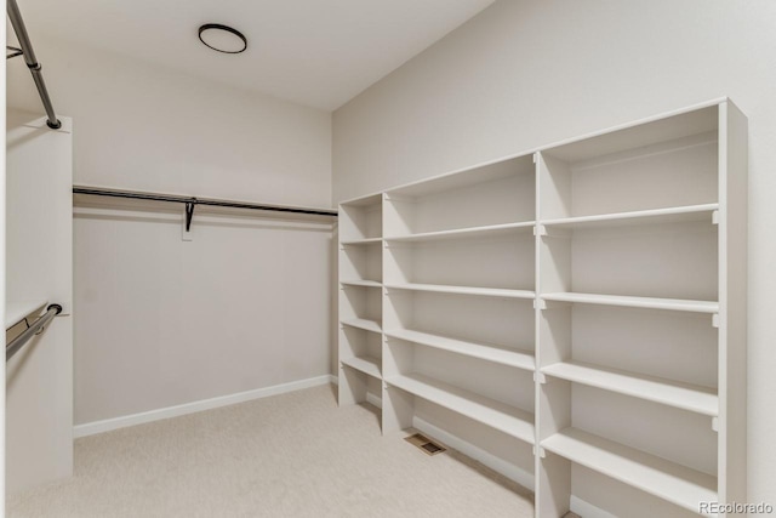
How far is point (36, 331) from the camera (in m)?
1.597
